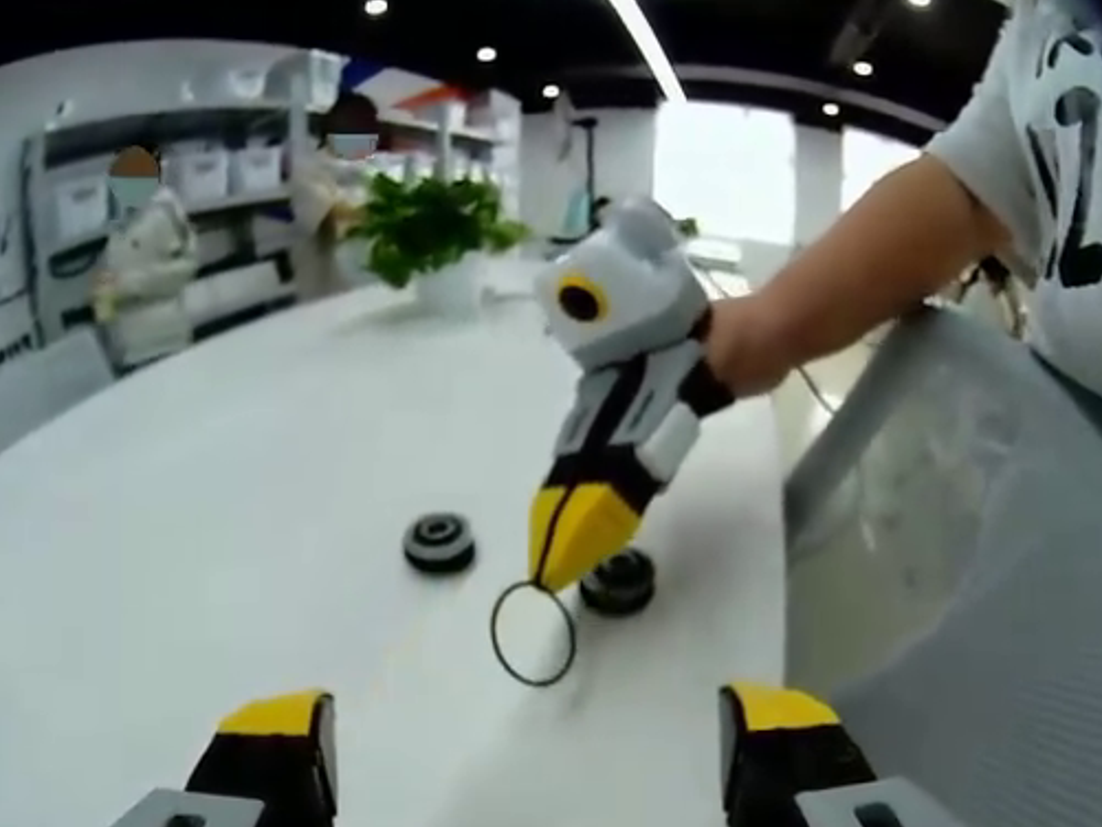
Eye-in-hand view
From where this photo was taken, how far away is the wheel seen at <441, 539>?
Estimated at 263 mm.

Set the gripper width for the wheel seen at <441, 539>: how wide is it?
About 41 mm across.

